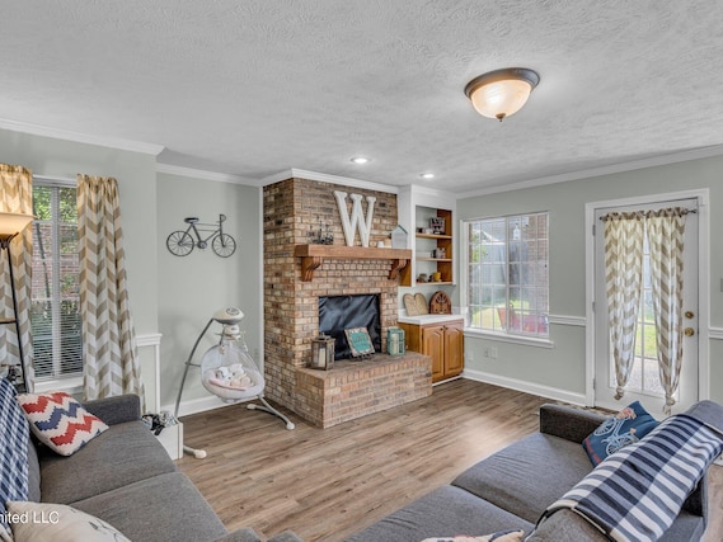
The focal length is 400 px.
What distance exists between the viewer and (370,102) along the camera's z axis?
247cm

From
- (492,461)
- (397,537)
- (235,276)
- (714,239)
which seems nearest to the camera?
(397,537)

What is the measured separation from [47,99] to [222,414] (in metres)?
3.07

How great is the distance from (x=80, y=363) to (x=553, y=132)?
4.08 m

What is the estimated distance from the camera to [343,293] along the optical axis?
4.54m

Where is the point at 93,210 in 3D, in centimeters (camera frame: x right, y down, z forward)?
(-204, -46, 302)

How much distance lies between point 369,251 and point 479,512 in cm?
307

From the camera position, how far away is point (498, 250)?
523cm

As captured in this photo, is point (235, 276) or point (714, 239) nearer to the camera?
point (714, 239)

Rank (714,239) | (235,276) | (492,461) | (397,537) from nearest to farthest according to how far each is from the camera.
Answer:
(397,537) < (492,461) < (714,239) < (235,276)

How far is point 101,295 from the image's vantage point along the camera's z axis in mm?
3043

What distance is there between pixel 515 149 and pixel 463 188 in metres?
1.73

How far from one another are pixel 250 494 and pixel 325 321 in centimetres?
210

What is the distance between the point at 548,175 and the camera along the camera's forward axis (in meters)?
4.57

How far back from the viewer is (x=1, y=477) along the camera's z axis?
1.34m

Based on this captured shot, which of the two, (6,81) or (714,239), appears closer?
(6,81)

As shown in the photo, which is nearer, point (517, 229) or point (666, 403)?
point (666, 403)

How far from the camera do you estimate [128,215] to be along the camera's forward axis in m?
3.25

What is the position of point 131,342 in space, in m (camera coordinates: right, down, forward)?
(-1.80, 0.56, 3.11)

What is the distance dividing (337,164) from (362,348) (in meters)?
2.05

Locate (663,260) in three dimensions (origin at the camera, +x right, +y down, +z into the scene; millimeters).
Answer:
(2828, -95, 3811)

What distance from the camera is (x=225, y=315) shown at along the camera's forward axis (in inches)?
138

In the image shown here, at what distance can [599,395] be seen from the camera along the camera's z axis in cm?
432
